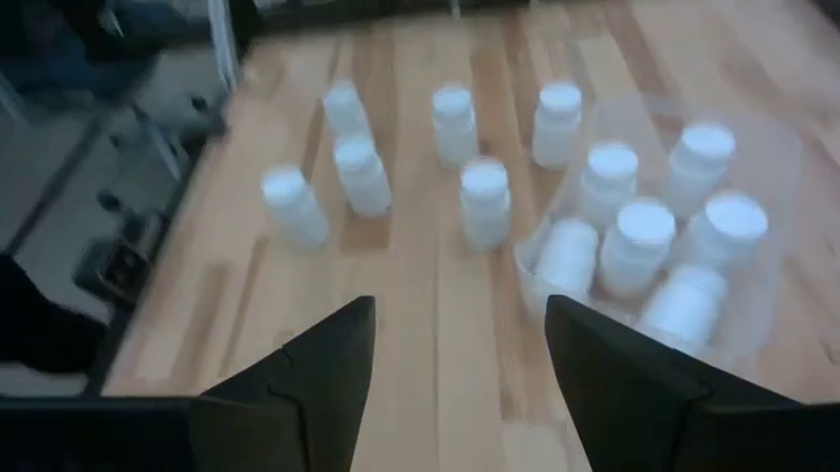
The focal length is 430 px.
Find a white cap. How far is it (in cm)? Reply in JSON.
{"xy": [453, 97], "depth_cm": 38.3}
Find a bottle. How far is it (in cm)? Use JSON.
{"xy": [293, 202], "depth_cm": 34.8}
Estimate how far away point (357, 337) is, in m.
0.085
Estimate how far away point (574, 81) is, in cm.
48.1
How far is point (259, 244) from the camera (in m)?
0.410
